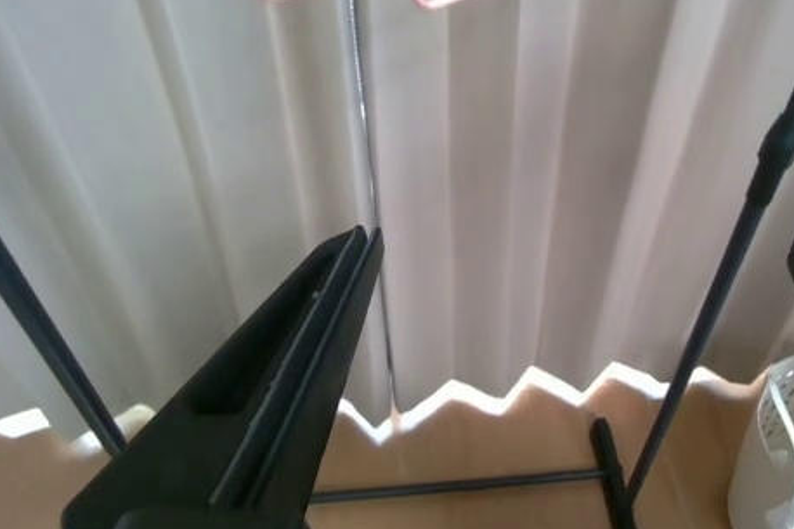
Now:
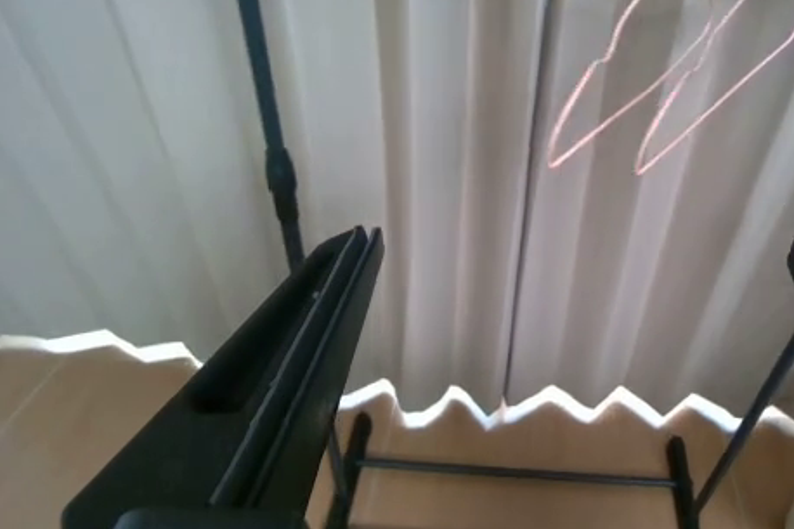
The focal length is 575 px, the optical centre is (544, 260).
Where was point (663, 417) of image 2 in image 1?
[582, 394]
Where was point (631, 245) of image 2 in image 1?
[514, 199]
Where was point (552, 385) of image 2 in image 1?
[451, 380]
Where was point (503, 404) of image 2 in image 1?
[394, 412]
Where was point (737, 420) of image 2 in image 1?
[664, 386]
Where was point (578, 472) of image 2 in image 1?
[491, 477]
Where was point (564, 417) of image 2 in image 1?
[470, 414]
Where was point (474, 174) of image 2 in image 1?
[294, 123]
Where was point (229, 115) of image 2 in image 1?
out of view
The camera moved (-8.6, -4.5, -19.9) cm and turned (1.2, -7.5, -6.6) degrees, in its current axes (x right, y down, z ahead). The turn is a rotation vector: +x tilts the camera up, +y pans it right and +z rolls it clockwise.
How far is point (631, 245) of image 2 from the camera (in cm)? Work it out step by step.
Same point in image 1: (514, 199)
Lens distortion: small
Corrected for the turn = (514, 199) rotated by (-1.2, 7.5, 6.6) degrees = (596, 212)
Parallax in x = 596 − 631 = -35 px
Pixels from centre = 596 − 544 = 52 px
Depth = (focal length × move right − pixels from centre × move ahead) ÷ parallax = (575 × (-8.6) − 52 × (-19.9)) ÷ (-35) = (-4945 − (-1034.8)) ÷ (-35) = -3910.2 ÷ (-35) = 111.7 cm
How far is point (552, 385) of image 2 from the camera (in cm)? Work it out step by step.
Same point in image 1: (451, 380)
Lens distortion: small
Corrected for the turn = (451, 380) rotated by (-1.2, 7.5, 6.6) degrees = (513, 384)
Parallax in x = 513 − 552 = -39 px
Pixels from centre = 513 − 544 = -31 px
Depth = (focal length × move right − pixels from centre × move ahead) ÷ parallax = (575 × (-8.6) − (-31) × (-19.9)) ÷ (-39) = (-4945 − 616.9) ÷ (-39) = -5561.9 ÷ (-39) = 142.6 cm
